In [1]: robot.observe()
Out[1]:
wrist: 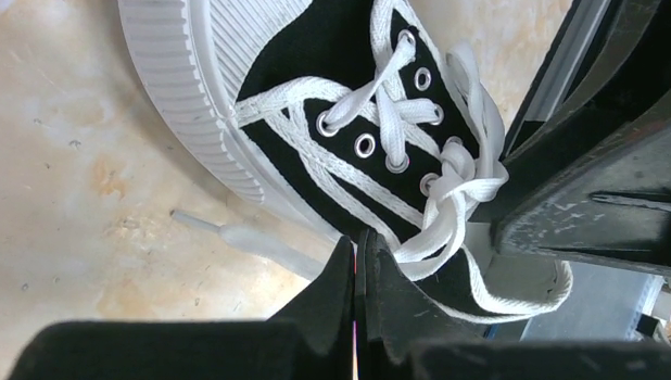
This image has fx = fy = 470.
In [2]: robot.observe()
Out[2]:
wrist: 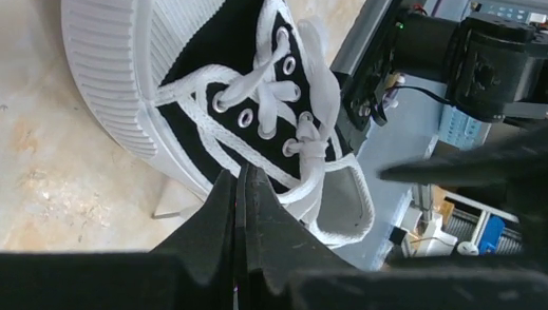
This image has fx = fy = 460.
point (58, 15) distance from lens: 15.8 centimetres
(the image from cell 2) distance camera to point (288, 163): 21.9 centimetres
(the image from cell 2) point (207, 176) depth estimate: 21.0 centimetres
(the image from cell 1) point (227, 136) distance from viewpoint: 15.2 centimetres
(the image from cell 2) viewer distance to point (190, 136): 18.7 centimetres
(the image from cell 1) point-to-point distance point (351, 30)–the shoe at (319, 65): 1.7 centimetres
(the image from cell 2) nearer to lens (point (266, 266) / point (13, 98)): point (266, 266)
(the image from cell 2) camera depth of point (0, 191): 16.4 centimetres
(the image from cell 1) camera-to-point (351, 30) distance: 15.9 centimetres
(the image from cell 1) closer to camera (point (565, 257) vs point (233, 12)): point (233, 12)
